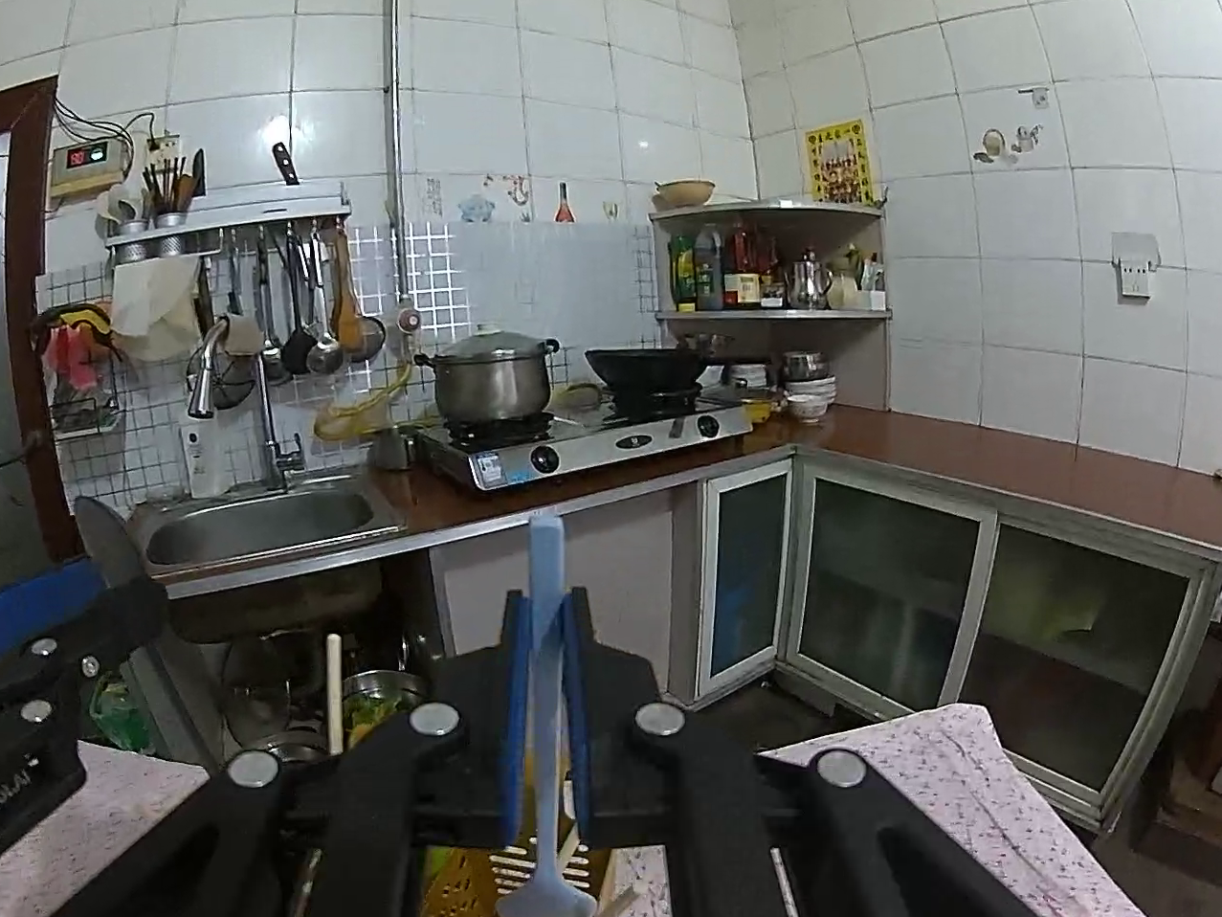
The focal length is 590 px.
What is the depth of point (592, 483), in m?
1.120
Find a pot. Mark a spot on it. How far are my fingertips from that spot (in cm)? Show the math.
Where the fingertips would meet: at (546, 615), depth: about 12.9 cm
Pot: at (490, 378), depth: about 115.5 cm
Ahead = object depth - fingertip depth = 115.5 - 12.9 = 102.6 cm
Right of the fingertips: about -10.2 cm
Down from the fingertips: about -18.1 cm
Straight-line distance = sqrt(ahead^2 + right^2 + down^2) = sqrt(102.6^2 + (-10.2)^2 + (-18.1)^2) = 104.7 cm
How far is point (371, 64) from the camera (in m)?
1.260
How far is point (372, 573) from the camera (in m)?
1.011
